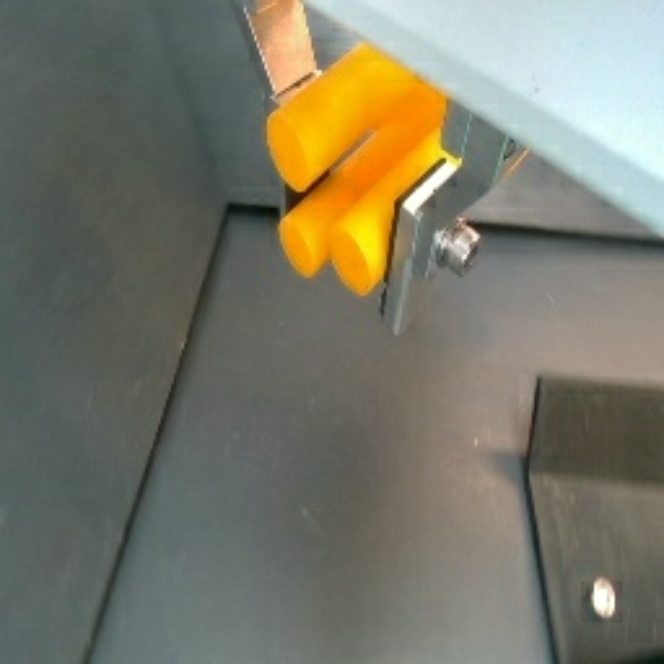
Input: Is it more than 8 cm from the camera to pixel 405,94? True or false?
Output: True
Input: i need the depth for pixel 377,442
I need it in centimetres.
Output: It's roughly 23.2 cm from the lens.
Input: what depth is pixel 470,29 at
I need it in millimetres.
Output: Around 66 mm.
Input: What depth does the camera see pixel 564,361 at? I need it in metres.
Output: Estimated at 0.257 m.
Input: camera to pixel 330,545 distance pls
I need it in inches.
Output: I'd say 8.1 in.
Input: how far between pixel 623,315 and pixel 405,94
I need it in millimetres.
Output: Approximately 231 mm.
